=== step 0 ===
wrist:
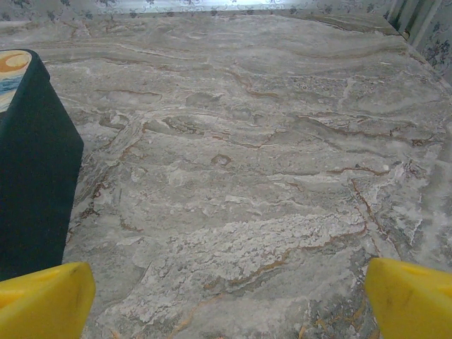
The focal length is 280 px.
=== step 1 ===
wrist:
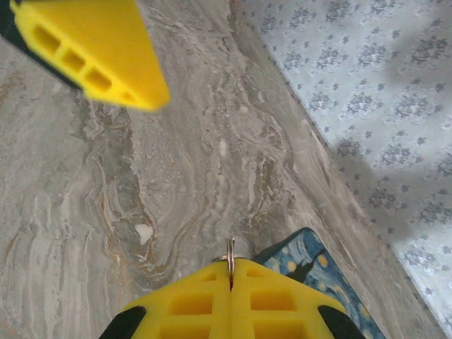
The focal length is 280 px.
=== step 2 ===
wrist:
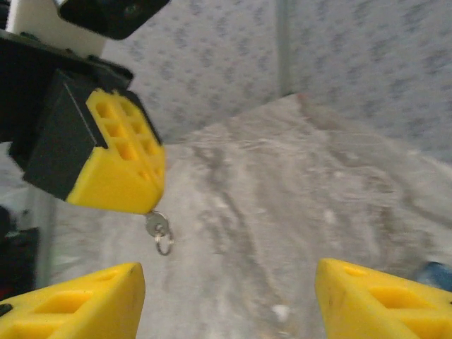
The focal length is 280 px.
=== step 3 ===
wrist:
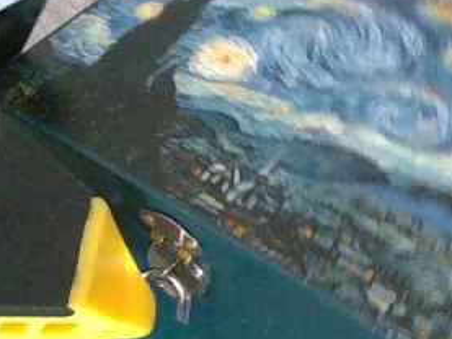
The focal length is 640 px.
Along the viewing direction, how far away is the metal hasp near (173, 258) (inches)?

7.5

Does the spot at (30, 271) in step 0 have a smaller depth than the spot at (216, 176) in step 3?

Yes

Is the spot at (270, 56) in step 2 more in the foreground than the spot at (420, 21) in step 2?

No

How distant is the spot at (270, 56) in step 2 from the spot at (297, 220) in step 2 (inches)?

22.4

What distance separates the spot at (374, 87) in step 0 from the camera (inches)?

10.7

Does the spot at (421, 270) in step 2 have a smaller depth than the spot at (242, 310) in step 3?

No

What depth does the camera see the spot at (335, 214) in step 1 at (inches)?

18.9

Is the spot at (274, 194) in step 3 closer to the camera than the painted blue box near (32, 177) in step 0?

No

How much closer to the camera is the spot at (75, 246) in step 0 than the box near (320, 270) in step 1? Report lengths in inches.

4.9

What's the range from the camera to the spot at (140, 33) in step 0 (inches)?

13.6

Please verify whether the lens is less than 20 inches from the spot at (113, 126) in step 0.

Yes

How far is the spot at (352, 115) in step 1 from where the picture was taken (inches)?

21.3

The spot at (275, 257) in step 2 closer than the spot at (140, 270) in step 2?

No

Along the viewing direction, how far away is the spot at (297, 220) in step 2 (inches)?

18.2

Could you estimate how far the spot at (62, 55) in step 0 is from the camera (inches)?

12.3

